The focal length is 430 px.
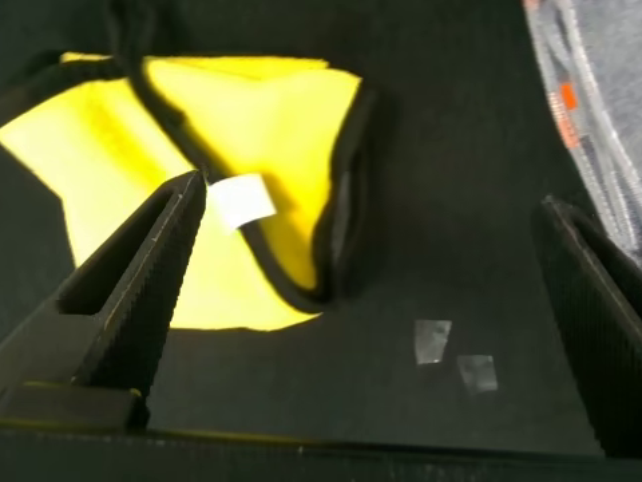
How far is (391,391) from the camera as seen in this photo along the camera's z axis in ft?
0.861

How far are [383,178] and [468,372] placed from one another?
0.126 meters

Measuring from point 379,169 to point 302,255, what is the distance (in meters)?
0.065

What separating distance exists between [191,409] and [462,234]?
0.198m

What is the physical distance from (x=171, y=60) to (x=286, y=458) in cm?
20.5

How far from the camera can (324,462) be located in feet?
0.159

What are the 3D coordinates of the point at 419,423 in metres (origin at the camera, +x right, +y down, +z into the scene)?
(0.061, 0.113, 0.265)

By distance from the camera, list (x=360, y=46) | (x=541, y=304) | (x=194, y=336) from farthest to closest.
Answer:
(x=194, y=336) > (x=541, y=304) > (x=360, y=46)

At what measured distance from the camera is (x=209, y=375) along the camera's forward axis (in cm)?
27.0

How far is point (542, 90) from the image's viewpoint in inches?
8.55

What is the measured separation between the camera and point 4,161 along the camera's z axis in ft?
0.819

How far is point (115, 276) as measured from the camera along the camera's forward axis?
8.7 cm

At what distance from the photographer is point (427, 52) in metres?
0.218

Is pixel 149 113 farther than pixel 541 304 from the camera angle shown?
No

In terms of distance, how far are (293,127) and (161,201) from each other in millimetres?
107

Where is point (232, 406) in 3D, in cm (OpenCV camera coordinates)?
(-5.6, 10.4, 27.3)

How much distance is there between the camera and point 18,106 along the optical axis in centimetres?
17.1

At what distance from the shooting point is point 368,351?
0.844ft

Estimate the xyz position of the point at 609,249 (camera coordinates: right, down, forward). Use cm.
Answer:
(6.4, 0.2, 9.5)

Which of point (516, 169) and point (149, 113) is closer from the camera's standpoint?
point (149, 113)

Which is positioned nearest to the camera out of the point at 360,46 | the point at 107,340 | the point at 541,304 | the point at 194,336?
the point at 107,340

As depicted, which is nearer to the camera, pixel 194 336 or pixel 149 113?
pixel 149 113

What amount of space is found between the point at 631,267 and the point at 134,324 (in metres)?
0.101
